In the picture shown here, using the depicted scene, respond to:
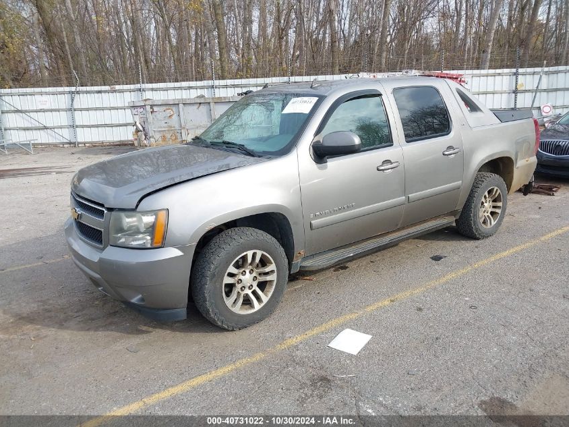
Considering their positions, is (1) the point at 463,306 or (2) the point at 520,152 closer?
(1) the point at 463,306

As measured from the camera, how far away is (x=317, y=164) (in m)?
3.74

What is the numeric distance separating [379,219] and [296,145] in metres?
1.11

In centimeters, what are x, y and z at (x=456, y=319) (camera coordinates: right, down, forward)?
(136, 84, 362)

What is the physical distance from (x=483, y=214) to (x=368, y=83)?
2190mm

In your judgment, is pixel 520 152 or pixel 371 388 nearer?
pixel 371 388

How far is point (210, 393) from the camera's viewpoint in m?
2.83

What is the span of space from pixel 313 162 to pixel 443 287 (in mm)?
1716

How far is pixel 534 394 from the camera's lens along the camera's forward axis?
274 cm

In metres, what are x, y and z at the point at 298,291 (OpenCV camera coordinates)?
(0.13, 0.73, 4.25)

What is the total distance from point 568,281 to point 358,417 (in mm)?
2793

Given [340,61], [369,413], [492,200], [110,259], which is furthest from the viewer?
[340,61]

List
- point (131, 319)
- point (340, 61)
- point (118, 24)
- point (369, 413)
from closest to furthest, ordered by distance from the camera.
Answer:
point (369, 413), point (131, 319), point (340, 61), point (118, 24)

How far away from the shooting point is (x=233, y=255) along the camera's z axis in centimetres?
332

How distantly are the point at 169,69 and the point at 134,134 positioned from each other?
730 centimetres

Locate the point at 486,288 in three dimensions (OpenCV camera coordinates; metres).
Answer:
(1.83, 0.68, 4.16)

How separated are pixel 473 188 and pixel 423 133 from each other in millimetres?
1066

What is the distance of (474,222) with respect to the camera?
17.0 feet

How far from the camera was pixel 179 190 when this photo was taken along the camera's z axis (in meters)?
3.14

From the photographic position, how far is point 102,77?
26.5m

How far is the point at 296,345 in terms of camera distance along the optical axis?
3342mm

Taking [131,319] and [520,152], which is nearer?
[131,319]

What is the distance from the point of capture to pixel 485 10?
30.2 metres
